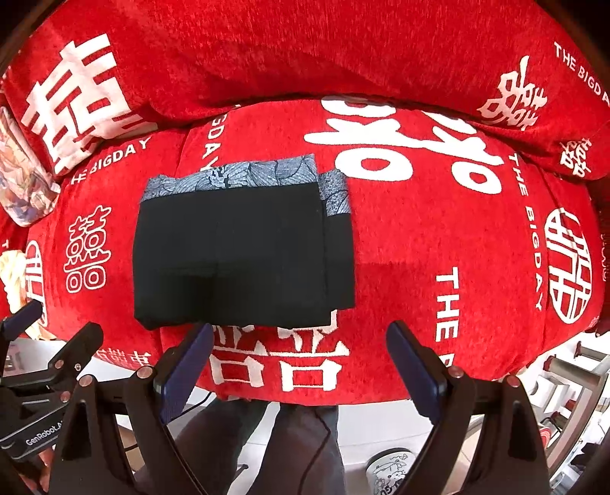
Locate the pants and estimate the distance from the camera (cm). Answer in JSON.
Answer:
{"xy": [236, 247], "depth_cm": 23.1}

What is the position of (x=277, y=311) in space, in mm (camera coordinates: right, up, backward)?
(-21, -54, -225)

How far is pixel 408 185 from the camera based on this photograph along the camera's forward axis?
0.965 feet

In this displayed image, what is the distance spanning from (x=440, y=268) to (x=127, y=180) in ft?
1.786

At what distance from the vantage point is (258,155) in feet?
1.053

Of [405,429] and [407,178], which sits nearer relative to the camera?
[407,178]

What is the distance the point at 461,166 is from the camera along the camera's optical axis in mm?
293

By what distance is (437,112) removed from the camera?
31.3cm

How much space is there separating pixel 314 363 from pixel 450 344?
19.2 centimetres

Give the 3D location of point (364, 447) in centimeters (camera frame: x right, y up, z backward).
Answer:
(27.1, -79.5, -70.9)

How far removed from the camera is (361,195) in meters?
0.297

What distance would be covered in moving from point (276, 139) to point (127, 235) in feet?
0.976

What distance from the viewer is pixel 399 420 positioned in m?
0.710

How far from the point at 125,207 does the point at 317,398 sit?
0.450 meters

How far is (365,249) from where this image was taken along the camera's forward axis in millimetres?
286

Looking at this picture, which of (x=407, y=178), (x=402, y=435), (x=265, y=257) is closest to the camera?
(x=265, y=257)

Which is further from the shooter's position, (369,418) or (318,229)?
(369,418)

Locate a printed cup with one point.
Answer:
(389,471)

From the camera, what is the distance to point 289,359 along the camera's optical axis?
0.285 meters
